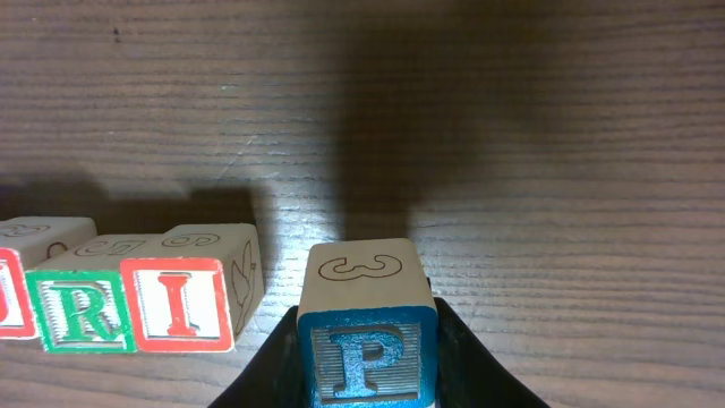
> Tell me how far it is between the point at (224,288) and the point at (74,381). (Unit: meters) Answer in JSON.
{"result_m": 0.107}
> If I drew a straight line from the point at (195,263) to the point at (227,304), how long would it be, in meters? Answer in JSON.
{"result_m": 0.015}
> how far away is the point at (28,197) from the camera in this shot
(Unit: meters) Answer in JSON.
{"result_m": 0.133}
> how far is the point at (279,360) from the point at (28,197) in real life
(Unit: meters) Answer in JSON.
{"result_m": 0.128}
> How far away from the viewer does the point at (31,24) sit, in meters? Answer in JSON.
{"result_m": 0.117}
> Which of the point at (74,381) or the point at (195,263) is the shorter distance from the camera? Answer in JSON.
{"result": "point at (195,263)"}
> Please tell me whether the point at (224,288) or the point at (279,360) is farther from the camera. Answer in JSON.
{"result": "point at (224,288)"}
